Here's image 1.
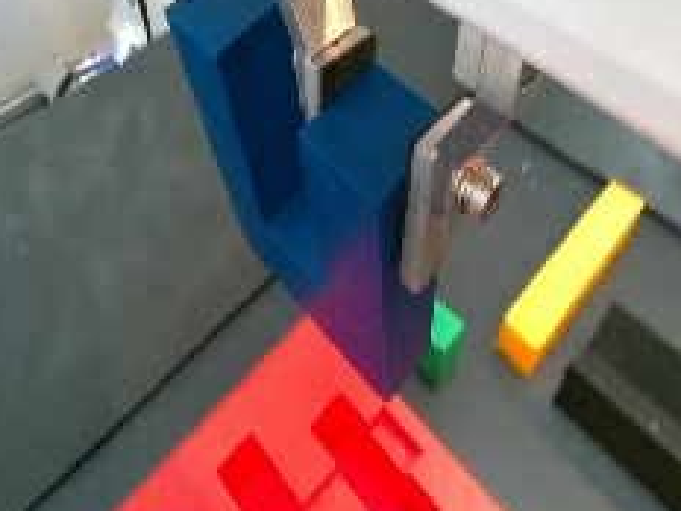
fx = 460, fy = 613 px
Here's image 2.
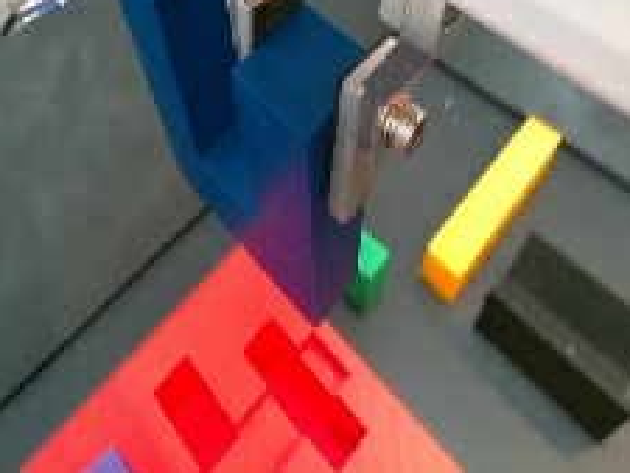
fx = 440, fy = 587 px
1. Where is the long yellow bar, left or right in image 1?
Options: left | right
right
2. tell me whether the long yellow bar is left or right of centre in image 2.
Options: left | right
right
